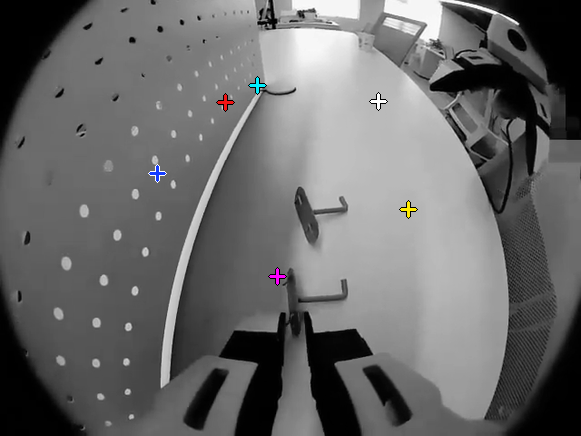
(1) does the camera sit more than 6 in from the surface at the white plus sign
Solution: yes
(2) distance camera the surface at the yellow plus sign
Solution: 6.2 in
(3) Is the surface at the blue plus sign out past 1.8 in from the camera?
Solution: yes
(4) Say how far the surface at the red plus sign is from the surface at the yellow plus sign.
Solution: 8.5 in
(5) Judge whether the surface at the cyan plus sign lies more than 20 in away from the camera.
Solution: no
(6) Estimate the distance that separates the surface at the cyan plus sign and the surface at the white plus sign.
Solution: 7.9 in
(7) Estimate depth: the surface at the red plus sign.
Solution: 6.6 in
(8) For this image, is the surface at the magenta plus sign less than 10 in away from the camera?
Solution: yes
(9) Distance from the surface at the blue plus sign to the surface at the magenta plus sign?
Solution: 4.3 in
